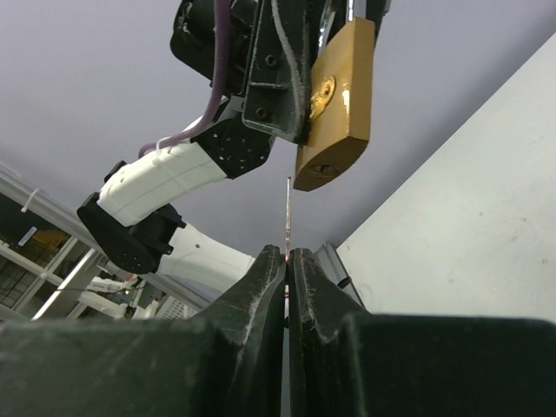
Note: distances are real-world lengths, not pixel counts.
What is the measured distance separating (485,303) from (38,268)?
9.514 ft

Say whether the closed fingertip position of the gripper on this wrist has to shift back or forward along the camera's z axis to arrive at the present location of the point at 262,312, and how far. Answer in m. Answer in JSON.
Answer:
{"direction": "back", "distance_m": 0.067}

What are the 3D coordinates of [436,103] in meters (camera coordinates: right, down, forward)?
(0.333, -0.219, 0.774)

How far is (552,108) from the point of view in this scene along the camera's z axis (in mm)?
591

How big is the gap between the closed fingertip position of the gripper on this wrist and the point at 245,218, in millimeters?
682

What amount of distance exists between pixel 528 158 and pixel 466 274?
0.21 m

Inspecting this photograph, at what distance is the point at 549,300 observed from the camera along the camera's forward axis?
418mm

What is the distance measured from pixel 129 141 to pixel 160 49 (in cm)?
18.0

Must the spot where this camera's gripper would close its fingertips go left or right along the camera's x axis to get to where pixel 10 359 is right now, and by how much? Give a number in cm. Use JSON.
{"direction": "left", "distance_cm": 2.6}

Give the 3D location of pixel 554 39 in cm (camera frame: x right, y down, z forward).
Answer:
(53.3, -32.6, 69.4)

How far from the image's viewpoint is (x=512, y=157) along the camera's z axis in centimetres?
59.6

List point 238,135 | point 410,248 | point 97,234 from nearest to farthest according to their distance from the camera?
1. point 238,135
2. point 97,234
3. point 410,248

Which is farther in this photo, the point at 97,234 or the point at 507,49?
the point at 507,49

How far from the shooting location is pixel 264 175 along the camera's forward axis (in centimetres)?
79.3

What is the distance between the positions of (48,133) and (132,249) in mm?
381

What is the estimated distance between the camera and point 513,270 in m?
0.47

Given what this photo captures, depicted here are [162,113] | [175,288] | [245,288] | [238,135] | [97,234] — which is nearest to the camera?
[245,288]

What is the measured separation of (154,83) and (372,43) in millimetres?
639

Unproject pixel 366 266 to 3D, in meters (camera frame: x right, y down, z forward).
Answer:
(0.170, 0.111, 0.719)

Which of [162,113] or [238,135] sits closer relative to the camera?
[238,135]

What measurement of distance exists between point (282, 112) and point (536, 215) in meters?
0.46

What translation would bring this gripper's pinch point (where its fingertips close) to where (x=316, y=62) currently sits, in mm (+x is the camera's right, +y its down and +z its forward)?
(14, -84, 20)

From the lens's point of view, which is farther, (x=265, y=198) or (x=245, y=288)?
(x=265, y=198)

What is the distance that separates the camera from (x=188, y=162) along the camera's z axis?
38.7cm

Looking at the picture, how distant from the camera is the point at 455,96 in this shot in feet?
2.53

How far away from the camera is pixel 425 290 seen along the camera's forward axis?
0.57 m

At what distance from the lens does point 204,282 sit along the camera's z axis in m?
0.54
